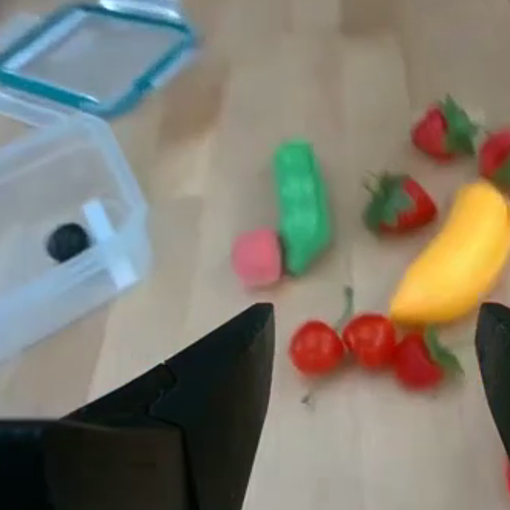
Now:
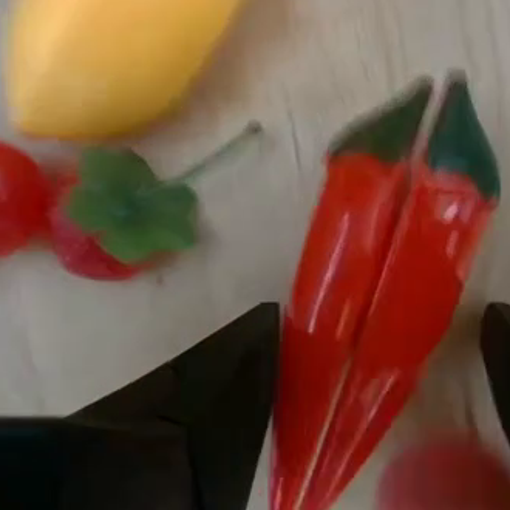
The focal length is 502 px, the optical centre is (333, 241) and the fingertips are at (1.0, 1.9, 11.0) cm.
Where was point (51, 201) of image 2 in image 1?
[400, 348]
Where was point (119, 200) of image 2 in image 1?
[440, 346]
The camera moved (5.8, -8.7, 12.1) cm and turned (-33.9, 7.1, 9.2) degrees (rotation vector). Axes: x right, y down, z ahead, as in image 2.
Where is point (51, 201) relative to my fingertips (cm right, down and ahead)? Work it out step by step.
Same point in image 1: (400, 348)
Lens distortion: small
With the camera's turn undone = (400, 348) rotated by (33.9, -7.1, -9.2) degrees = (329, 33)
Disparity in x = 329 − 51 = 278 px
Pixels from centre = 329 − 333 = -4 px
Depth = (focal length × move right − pixels from centre × move ahead) / disparity = (502 × 5.8 − (-4) × 12.1) / 278 = (2911.6 − (-48.4)) / 278 = 2960 / 278 = 10.6 cm
Right of the camera = (x − centre x) × depth / focal length = (51 − 333) × 10.6 / 502 = -6.0 cm
Down from the camera = (y − centre y) × depth / focal length = (201 − 241) × 10.6 / 502 = -0.8 cm
Offset = (right, down, depth) − fingertips = (-6.0, -0.8, 10.6) − (1.0, 1.9, 11.0) = (-7.0, -2.7, -0.4) cm
Between the fingers? no
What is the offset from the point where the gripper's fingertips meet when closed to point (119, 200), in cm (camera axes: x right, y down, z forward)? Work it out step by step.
Same point in image 1: (440, 346)
Lens distortion: small
With the camera's turn undone = (440, 346) rotated by (33.9, -7.1, -9.2) degrees = (370, 24)
Disparity in x = 370 − 119 = 251 px
Pixels from centre = 370 − 333 = 37 px
Depth = (focal length × move right − pixels from centre × move ahead) / disparity = (502 × 5.8 − 37 × 12.1) / 251 = (2911.6 − 447.7) / 251 = 2463.9 / 251 = 9.8 cm
Right of the camera = (x − centre x) × depth / focal length = (119 − 333) × 9.8 / 502 = -4.2 cm
Down from the camera = (y − centre y) × depth / focal length = (200 − 241) × 9.8 / 502 = -0.8 cm
Offset = (right, down, depth) − fingertips = (-4.2, -0.8, 9.8) − (1.0, 1.9, 11.0) = (-5.2, -2.7, -1.2) cm
Between the fingers? no
